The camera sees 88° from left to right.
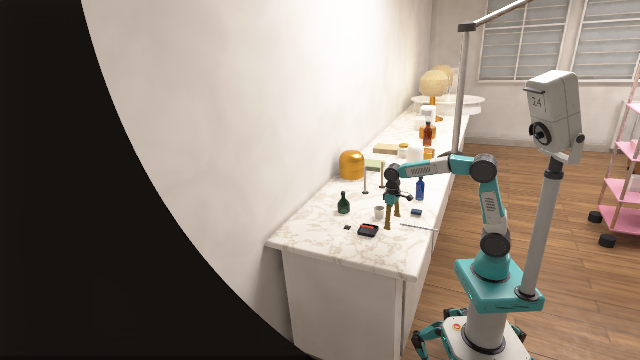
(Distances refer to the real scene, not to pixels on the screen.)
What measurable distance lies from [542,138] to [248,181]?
47.27 inches

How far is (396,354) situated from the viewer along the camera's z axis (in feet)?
6.002

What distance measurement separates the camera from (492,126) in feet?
18.219

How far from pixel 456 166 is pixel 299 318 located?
49.37 inches

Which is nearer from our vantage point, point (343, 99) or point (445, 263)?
point (343, 99)

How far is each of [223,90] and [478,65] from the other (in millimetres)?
5046

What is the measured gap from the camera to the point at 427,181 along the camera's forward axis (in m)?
2.329

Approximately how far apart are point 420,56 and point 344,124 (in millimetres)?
3009

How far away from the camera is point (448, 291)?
258.6 centimetres

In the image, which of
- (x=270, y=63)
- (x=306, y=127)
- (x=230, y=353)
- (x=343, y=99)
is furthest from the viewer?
(x=343, y=99)

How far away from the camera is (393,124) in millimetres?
3785

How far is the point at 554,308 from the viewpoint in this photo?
7.763 feet

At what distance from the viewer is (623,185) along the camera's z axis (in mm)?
2989

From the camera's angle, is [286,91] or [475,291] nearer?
[475,291]

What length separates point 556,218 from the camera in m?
3.423

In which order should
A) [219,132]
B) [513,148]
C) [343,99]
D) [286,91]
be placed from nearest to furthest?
1. [219,132]
2. [286,91]
3. [343,99]
4. [513,148]

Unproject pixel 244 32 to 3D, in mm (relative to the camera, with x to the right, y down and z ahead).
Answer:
(-328, -641, 1449)

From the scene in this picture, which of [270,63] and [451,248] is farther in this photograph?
[451,248]

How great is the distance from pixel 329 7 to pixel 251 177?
4.172ft

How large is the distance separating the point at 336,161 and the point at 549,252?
6.838 ft

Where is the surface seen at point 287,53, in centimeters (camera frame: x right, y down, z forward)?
(-17.2, -67.0, 176.8)

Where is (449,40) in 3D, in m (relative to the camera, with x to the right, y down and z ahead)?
(2.075, -2.235, 5.344)

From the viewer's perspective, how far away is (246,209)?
1612 mm
